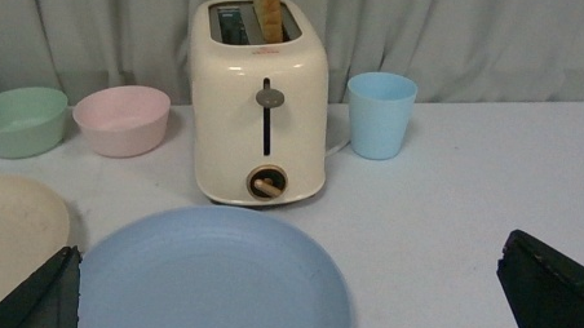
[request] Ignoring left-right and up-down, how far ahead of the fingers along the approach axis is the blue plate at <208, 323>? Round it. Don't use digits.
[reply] nineteen centimetres
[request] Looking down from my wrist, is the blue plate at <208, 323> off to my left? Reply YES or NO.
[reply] YES
